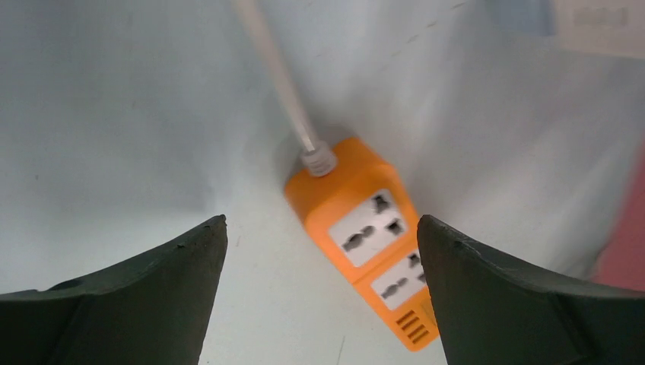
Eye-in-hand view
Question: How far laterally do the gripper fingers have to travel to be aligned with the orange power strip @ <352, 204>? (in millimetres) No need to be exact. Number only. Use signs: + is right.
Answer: 14

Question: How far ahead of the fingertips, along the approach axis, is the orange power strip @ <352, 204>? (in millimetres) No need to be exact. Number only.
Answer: 8

